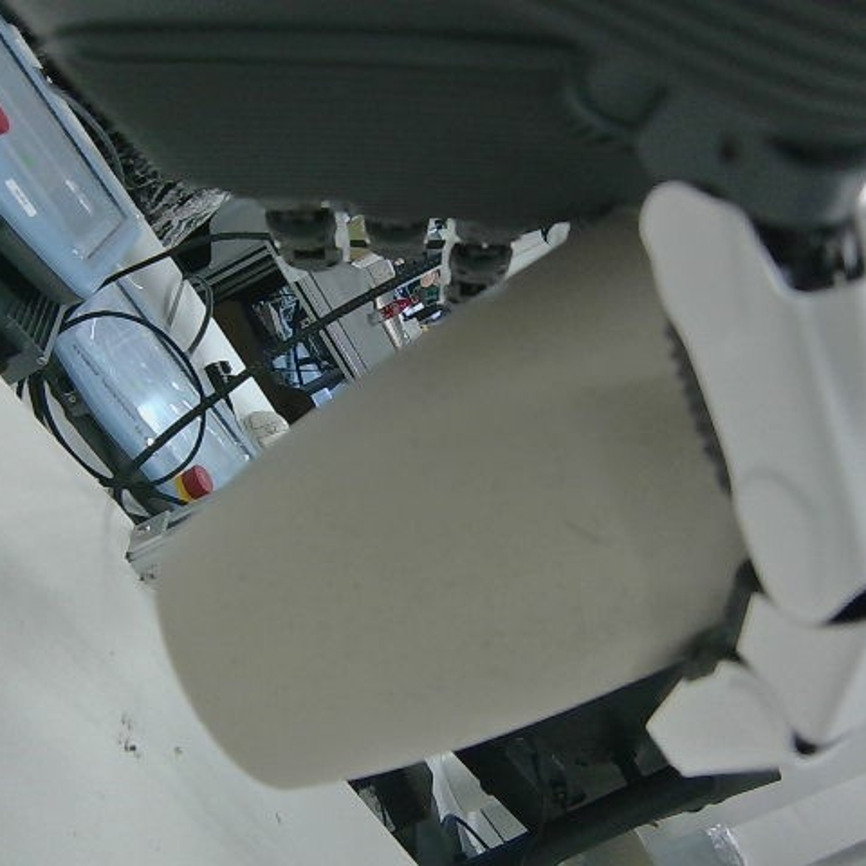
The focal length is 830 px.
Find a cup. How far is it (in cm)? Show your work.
Position in the image: (448, 578)
Edges: (373, 373), (522, 725)
Size in pixels = √((522 − 373)² + (725 − 373)²) = 382 px
Actual size ≈ 5.4 cm
Distance = focal length × actual size / size in pixels = 830 × 5.4 / 382 = 11.7 cm
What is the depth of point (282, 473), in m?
0.12
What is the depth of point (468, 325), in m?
0.12
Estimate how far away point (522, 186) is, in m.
0.09
